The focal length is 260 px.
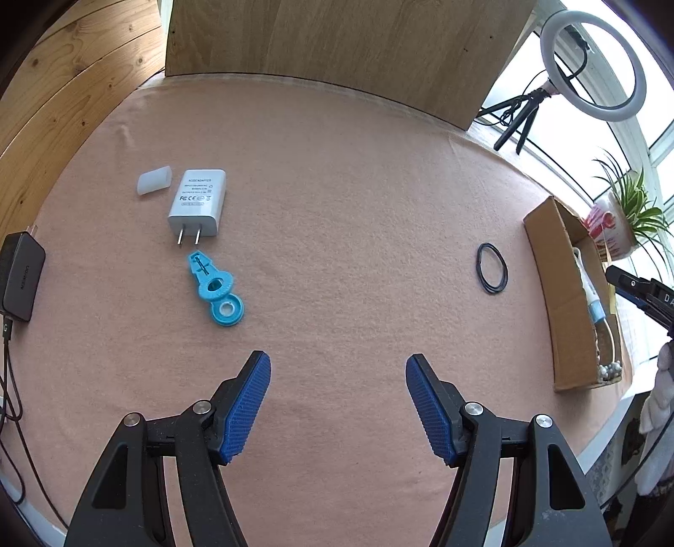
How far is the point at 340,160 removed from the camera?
0.234 metres

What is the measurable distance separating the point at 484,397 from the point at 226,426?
19.4 cm

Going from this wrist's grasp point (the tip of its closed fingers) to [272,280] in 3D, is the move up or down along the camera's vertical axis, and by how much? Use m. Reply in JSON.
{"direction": "up", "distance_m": 0.038}

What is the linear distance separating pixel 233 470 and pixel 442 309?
186 millimetres

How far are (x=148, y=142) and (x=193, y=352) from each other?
0.228m

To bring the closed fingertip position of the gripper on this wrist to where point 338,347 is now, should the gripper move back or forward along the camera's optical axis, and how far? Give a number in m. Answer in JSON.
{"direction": "forward", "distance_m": 0.031}

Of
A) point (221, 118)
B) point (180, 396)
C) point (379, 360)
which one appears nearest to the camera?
point (180, 396)

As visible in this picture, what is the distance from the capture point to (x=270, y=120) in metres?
0.240

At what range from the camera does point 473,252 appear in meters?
0.235

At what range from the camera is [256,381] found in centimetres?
9.6

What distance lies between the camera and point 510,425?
2.52 inches

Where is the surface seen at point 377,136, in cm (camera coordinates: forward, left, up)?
(27.3, -4.8, 17.9)

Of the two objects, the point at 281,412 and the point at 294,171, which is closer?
the point at 281,412

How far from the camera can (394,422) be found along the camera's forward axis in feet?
0.490

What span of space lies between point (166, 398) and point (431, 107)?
0.531m

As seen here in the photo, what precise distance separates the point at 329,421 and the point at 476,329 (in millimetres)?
143

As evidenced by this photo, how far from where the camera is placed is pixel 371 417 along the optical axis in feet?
0.483

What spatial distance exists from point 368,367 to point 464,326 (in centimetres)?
9.3

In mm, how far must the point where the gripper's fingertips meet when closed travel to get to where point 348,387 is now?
36

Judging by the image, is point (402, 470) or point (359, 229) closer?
point (402, 470)

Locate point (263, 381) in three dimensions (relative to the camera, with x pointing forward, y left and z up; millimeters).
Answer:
(103, 32, -41)

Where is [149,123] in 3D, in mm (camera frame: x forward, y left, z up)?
(199, 222, 192)

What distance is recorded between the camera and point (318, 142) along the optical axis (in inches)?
9.44

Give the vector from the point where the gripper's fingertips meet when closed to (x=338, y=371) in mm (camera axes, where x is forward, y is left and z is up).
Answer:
(24, -1, -19)

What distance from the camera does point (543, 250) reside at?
261 mm

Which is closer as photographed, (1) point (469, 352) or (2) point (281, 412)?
(2) point (281, 412)

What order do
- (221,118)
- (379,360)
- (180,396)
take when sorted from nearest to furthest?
(180,396)
(379,360)
(221,118)
